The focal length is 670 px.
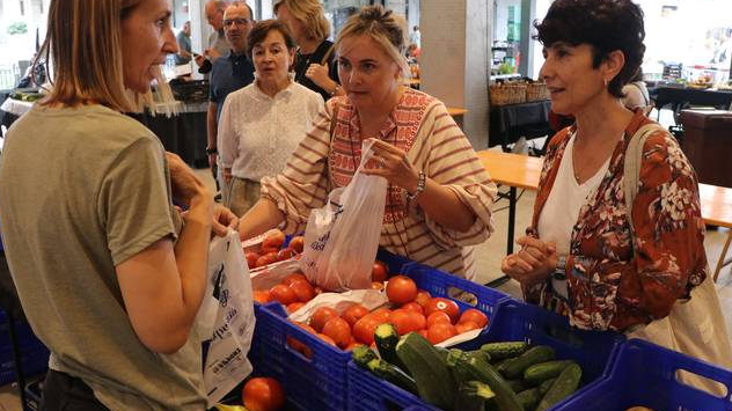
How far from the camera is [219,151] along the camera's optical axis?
11.9ft

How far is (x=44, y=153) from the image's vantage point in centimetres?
99

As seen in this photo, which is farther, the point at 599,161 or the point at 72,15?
the point at 599,161

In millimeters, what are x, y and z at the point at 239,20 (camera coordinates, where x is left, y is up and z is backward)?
(774, 1132, -4098)

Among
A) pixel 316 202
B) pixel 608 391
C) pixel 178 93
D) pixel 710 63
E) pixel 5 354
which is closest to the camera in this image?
pixel 608 391

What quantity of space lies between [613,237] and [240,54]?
311cm

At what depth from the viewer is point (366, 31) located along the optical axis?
6.40ft

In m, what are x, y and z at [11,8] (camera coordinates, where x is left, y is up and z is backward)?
(6.50, 3.61, -12.38)

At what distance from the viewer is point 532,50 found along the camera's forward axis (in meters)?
12.6

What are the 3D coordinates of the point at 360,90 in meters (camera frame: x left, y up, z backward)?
(0.02, 0.34, -1.98)

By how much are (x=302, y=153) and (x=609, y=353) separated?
3.87 feet

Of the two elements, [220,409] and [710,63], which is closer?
[220,409]

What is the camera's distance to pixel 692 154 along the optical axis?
6.09 meters

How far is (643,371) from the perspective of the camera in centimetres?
137

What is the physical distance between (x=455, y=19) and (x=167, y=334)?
5.84 m

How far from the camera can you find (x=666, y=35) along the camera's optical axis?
12395 millimetres

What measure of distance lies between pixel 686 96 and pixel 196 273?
952 centimetres

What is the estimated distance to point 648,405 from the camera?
136 centimetres

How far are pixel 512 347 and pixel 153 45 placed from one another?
37.1 inches

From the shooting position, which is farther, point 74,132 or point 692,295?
point 692,295

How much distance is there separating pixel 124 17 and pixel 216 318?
596 mm

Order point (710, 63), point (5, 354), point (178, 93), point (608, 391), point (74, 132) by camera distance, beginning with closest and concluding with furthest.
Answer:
1. point (74, 132)
2. point (608, 391)
3. point (5, 354)
4. point (178, 93)
5. point (710, 63)

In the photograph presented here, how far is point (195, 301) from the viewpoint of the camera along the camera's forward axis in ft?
3.41
